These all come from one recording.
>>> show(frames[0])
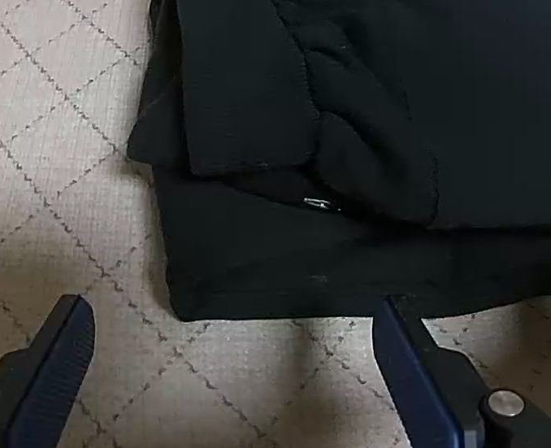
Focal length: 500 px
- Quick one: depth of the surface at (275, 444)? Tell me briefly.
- About 0.142m.
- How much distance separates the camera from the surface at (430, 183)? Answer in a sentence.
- The depth is 0.134m.
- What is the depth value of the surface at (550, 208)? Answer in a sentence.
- That's 0.137m.
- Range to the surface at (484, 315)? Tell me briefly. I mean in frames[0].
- 0.171m.
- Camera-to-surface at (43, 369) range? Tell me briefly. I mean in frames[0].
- About 0.084m.
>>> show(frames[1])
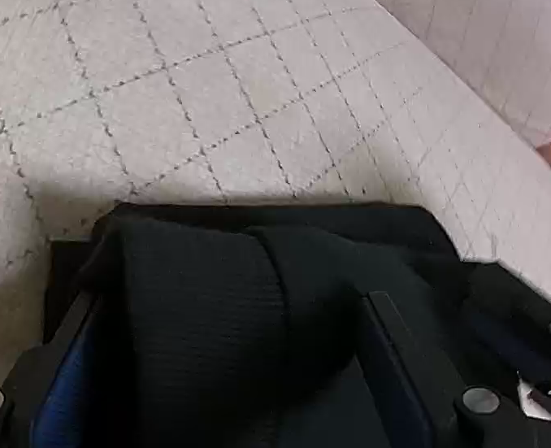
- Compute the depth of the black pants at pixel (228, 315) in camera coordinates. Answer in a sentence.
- It's 0.104m away.
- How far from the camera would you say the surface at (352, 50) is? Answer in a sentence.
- The camera is 0.282m from the surface at (352, 50).
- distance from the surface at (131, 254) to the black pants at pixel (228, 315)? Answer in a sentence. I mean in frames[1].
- That's roughly 0.024m.
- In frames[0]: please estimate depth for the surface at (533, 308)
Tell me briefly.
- About 0.174m.
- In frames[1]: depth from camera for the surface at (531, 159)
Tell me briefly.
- Depth: 0.513m.
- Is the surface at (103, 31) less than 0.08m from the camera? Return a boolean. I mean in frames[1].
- False
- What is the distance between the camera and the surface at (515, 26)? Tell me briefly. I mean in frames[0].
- Approximately 0.167m.
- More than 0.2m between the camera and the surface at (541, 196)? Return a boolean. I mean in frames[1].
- True
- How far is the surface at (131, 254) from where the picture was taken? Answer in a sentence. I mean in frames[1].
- I'd estimate 0.098m.
